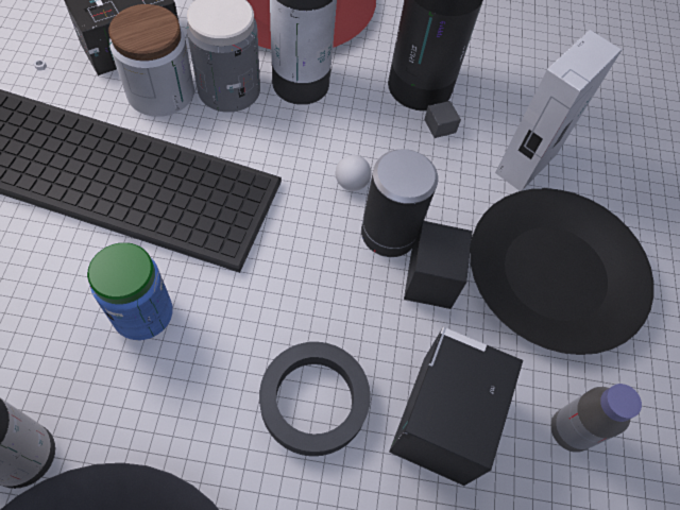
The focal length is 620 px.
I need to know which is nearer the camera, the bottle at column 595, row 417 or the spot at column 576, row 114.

The closer one is the bottle at column 595, row 417.

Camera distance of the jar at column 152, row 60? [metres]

Close to 0.700 m.

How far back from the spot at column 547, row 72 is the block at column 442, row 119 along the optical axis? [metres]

Roughly 0.153 m.

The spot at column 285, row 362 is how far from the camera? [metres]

Roughly 0.621 m.

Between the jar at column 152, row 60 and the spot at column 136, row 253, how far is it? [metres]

approx 0.252 m

